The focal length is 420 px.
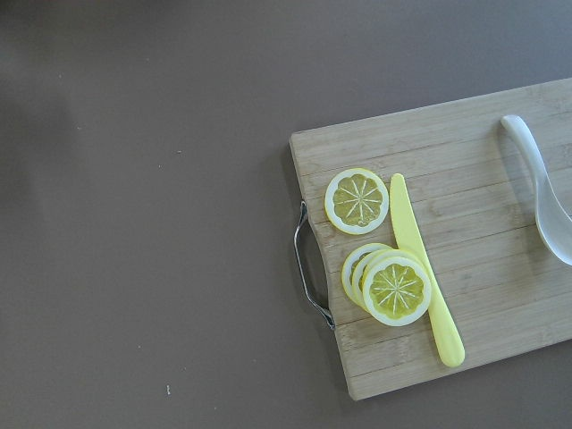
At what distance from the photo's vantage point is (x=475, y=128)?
393 millimetres

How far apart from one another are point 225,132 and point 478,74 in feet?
0.847

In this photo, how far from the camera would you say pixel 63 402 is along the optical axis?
1.130 ft

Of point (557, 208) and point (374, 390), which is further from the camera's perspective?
point (557, 208)

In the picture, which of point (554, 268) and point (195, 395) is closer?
point (195, 395)

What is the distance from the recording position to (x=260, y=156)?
38.5 cm

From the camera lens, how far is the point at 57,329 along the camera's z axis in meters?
0.351

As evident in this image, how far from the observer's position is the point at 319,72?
40.1 cm

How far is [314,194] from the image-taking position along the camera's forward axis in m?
0.369

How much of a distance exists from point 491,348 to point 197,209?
0.289 m

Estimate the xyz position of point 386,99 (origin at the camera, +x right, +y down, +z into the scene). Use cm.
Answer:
(9.7, -11.4, 40.3)

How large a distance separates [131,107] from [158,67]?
0.151 feet

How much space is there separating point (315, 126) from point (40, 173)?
0.824 feet

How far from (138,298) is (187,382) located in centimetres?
8.4

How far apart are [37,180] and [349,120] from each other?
0.288m

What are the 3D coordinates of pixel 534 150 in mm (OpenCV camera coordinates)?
(225, -60, 377)

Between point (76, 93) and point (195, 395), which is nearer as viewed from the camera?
point (195, 395)

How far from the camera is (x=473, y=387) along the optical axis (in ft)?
1.227

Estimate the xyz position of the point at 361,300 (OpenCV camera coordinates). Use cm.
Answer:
(6.3, 7.1, 35.1)

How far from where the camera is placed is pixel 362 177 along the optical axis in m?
0.371

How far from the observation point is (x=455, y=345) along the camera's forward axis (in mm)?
356
